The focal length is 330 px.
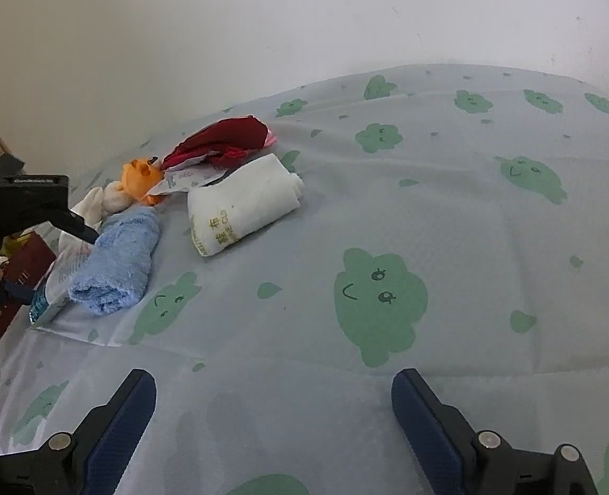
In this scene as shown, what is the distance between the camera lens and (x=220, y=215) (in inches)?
8.31

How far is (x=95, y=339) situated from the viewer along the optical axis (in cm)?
19.3

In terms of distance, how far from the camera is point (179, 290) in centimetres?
20.2

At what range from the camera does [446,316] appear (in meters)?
0.131

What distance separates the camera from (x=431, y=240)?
16.7 cm

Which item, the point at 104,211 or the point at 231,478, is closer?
the point at 231,478

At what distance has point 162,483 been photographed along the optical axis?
10.3cm

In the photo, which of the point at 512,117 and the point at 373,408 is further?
the point at 512,117

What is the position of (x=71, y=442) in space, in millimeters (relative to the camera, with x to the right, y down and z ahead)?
(-60, 49, 56)

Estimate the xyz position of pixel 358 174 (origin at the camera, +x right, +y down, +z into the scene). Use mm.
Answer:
(41, -56, 240)

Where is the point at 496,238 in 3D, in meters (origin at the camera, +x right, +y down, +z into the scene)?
(0.103, -0.007, 0.153)

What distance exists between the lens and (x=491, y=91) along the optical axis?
1.002 feet

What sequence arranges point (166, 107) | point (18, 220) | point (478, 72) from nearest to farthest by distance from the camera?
point (18, 220), point (478, 72), point (166, 107)

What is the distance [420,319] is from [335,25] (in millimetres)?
452

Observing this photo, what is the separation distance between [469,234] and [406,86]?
0.288 metres

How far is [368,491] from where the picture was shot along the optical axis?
0.086 m

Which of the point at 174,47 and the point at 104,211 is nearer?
the point at 104,211

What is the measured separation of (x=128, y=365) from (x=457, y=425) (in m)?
0.175

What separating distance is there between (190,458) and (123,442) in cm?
5.0

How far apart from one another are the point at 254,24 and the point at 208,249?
41.6 cm

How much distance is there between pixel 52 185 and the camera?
0.756ft

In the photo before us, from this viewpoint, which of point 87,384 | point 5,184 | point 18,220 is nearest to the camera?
point 87,384

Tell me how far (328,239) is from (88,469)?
0.167m
